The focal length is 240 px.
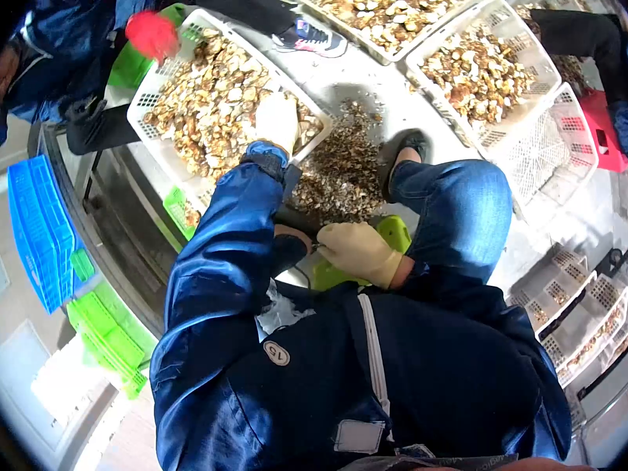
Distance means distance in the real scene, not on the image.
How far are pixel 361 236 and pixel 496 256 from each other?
0.214 metres

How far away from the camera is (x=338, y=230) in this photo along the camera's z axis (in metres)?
0.371

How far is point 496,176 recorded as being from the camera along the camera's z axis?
0.243 metres

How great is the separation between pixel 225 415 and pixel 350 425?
9.6 centimetres

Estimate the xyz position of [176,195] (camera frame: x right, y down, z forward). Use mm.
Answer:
(-560, -156, 856)

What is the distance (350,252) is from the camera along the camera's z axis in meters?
0.351

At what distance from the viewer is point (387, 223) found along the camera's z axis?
755 mm

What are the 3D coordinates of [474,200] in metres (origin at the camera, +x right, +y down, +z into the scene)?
(0.205, -0.044, 0.258)

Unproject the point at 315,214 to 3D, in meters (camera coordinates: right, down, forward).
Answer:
(0.004, -0.070, 0.825)

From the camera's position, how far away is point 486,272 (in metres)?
0.302

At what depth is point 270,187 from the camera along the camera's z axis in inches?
13.71

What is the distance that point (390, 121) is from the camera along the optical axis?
66.0cm

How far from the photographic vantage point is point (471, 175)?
0.862ft

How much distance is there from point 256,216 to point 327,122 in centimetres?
22.1

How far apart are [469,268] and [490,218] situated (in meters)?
0.087

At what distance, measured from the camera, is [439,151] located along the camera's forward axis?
2.123 ft
